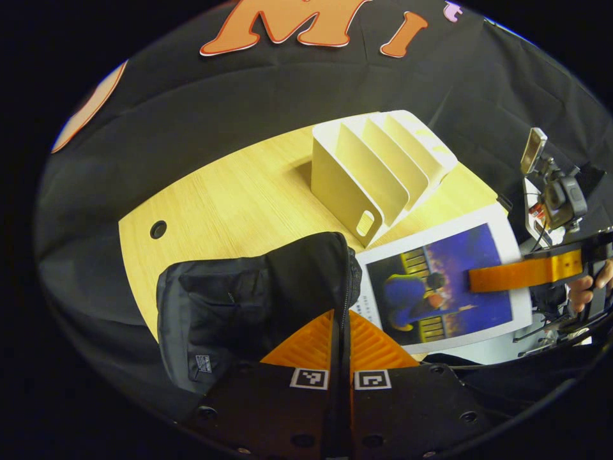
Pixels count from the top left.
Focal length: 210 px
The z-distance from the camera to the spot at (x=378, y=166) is 0.382 m.
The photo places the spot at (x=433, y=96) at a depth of 0.606 m.
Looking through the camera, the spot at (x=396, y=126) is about 0.451 m away.
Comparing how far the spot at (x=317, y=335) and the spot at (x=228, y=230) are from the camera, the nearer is the spot at (x=317, y=335).
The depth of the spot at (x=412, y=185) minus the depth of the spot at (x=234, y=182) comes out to -0.116 m.
